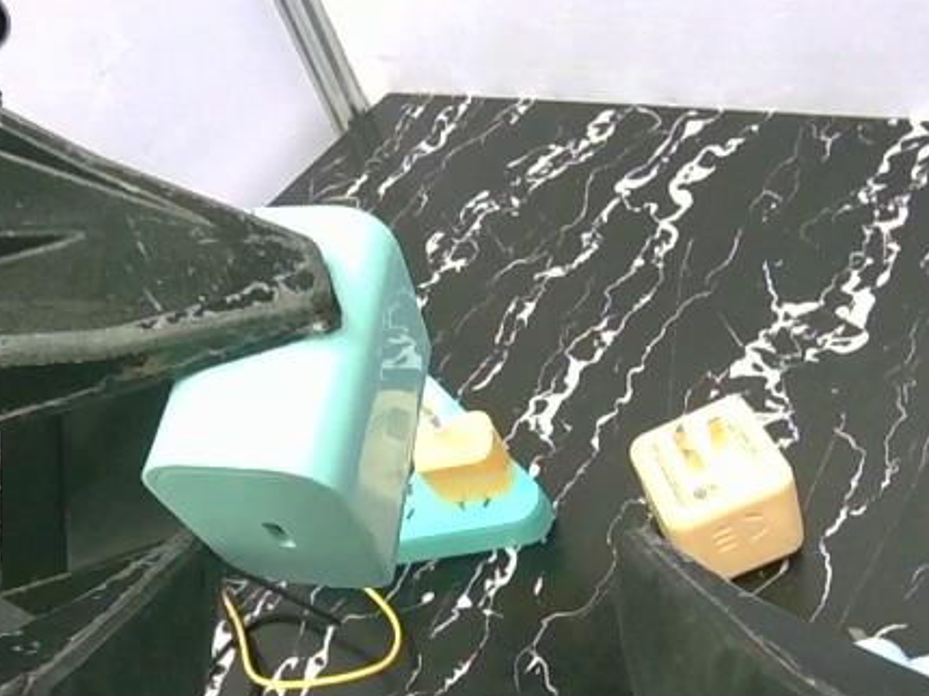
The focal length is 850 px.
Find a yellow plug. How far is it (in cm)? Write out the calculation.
Location: (716, 480)
Edge pixels: (688, 416), (756, 567)
Size in the image = √((756 − 688)² + (567 − 416)²) = 166 px
Physical size ≈ 7.7 cm
Distance from the camera = focal length × physical size ÷ size in the image = 850 × 7.7 ÷ 166 = 39.4 cm
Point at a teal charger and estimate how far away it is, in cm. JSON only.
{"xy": [279, 459], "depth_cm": 10.0}
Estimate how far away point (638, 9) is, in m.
0.62
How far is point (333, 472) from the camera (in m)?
0.10
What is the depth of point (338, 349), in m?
0.11
